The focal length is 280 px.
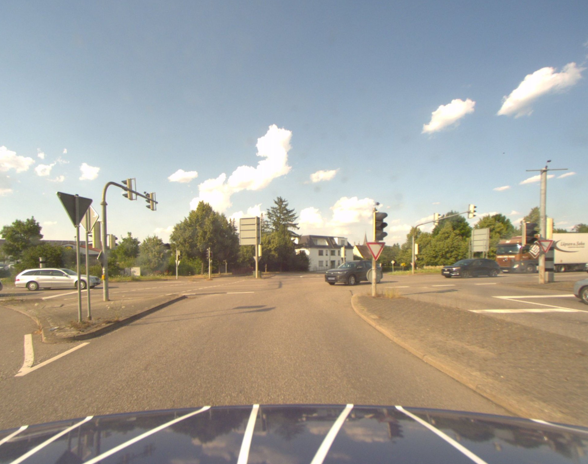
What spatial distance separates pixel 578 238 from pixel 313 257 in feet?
159

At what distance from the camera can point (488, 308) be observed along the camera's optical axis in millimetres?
10027

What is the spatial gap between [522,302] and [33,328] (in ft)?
52.4

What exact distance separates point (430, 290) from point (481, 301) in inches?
164

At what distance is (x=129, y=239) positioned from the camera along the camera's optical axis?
1726 inches

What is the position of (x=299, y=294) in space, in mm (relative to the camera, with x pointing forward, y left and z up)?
(14439, -231, -3269)

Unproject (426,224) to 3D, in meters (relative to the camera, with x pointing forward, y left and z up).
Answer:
(31.09, -13.25, 0.61)

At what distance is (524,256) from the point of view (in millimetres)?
30952

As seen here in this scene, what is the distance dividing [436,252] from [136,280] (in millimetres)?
51096

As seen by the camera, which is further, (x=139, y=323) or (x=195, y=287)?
(x=195, y=287)

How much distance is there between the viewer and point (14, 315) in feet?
26.7

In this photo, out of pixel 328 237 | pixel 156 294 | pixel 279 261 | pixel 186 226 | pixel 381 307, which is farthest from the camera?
pixel 328 237

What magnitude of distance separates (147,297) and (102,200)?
5021mm

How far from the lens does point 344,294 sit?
45.8 feet

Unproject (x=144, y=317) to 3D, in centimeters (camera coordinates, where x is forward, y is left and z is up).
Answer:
(765, 456, -258)

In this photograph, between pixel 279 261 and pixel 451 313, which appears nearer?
pixel 451 313

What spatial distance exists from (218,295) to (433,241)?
51.1 metres

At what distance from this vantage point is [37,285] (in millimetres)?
15388

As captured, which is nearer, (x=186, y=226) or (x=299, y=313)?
(x=299, y=313)

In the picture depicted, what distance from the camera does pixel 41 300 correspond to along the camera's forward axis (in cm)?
1158

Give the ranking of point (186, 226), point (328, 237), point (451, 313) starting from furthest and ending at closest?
1. point (328, 237)
2. point (186, 226)
3. point (451, 313)

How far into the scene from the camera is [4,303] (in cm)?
996

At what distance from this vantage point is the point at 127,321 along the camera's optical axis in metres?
6.82
